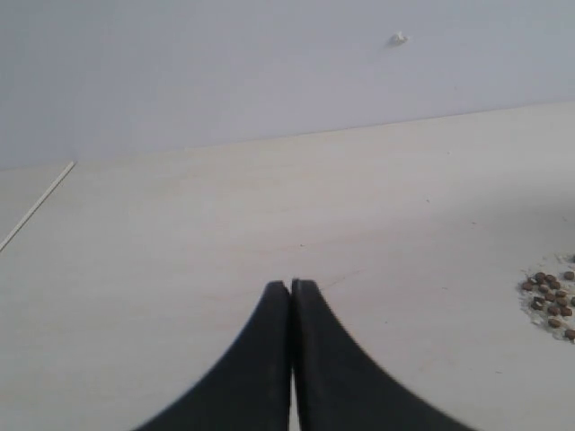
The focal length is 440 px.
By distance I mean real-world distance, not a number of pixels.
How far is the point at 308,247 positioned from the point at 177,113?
33.2cm

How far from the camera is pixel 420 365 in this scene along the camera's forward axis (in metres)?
0.316

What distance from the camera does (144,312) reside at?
0.397 m

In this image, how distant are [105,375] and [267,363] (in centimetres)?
31.9

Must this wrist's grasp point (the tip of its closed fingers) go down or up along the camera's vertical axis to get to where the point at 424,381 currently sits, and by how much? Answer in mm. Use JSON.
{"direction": "down", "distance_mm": 95}

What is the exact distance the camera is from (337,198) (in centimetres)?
51.4

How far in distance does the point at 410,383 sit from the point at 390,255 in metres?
0.136

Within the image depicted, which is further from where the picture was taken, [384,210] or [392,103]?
[392,103]

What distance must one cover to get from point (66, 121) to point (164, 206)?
0.240 meters

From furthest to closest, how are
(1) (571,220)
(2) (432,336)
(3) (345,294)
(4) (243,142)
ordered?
(4) (243,142)
(1) (571,220)
(3) (345,294)
(2) (432,336)

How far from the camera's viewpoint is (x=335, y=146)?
632 millimetres

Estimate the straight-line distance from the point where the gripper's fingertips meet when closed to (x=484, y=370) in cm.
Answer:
24.6

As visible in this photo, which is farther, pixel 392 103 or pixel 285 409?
pixel 392 103

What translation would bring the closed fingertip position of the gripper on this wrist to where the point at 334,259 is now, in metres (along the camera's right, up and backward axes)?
(0.045, -0.029, -0.305)

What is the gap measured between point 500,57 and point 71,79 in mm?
605

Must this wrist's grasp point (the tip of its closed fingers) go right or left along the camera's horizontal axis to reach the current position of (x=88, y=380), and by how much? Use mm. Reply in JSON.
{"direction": "left", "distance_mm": 153}

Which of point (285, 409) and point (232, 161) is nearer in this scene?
point (285, 409)

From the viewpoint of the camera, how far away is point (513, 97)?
26.26 inches

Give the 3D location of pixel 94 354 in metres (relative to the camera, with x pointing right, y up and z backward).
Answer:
(-0.156, -0.130, -0.364)

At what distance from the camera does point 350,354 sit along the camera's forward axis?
0.080 metres

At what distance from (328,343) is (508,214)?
1.388 ft

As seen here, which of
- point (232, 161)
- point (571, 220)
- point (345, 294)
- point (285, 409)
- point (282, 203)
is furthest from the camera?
point (232, 161)

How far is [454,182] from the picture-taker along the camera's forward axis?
51.1 cm

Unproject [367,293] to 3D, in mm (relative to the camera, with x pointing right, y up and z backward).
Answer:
(70, -84, -381)

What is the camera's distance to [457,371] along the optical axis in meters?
0.308

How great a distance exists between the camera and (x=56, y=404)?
32.9 centimetres

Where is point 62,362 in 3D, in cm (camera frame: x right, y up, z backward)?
(-18.1, -13.5, -36.2)
